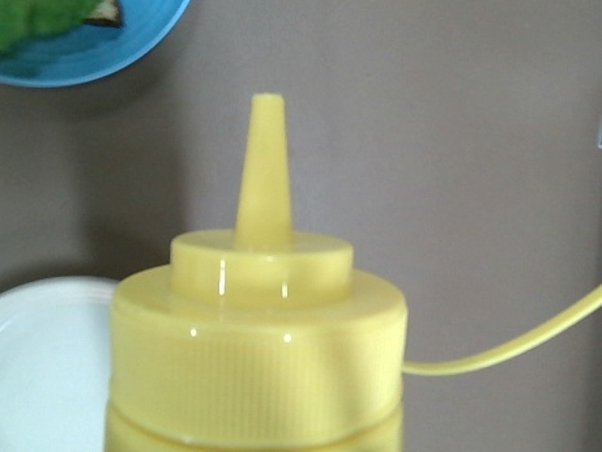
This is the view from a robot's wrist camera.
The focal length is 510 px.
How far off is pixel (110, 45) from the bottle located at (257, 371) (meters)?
0.298

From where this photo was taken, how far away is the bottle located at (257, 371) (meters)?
0.073

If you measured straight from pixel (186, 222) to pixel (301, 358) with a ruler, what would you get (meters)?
0.296

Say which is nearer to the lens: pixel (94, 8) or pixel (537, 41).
pixel (94, 8)

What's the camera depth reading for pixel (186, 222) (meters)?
0.358

